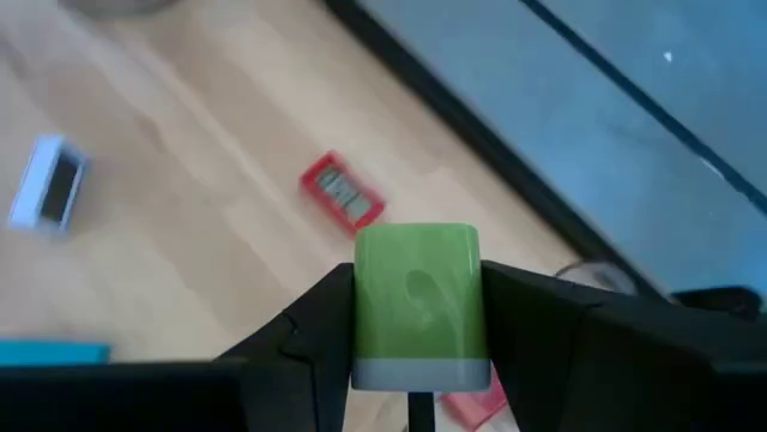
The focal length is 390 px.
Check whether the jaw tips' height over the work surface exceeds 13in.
no
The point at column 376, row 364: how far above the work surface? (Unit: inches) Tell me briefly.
Measured up from the work surface, the point at column 376, row 364 is at 8.0in.
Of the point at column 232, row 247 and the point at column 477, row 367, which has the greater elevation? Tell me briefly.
The one that's higher is the point at column 477, row 367.
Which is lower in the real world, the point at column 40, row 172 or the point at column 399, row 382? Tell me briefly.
The one that's lower is the point at column 40, row 172.
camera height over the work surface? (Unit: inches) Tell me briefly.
The camera is 11.6in above the work surface.
